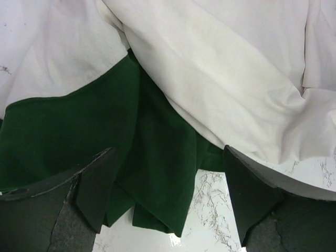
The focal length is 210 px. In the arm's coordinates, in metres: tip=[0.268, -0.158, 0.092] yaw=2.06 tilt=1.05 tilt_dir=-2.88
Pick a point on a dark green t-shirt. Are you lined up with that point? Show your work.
Dark green t-shirt: at (69, 121)
Spot straight below the gripper: (148, 153)
Error right in the picture ~ -0.073 m
Error up in the picture ~ 0.029 m
Picture right, in the arm's axes = (cos(yaw), sin(yaw)) = (cos(2.06), sin(2.06)) = (-0.470, 0.883)
Picture up, in the arm's axes = (-sin(yaw), cos(yaw)) = (-0.883, -0.470)
Move = error right * picture right + error up * picture up = -0.073 * (-0.470, 0.883) + 0.029 * (-0.883, -0.470) = (0.009, -0.078) m
Target = tip + move = (0.268, -0.158) + (0.009, -0.078) = (0.277, -0.236) m
Distance to move = sqrt(0.009**2 + (-0.078)**2) = 0.079 m
Lined up (within 0.02 m)? 0.079 >= 0.02, so no
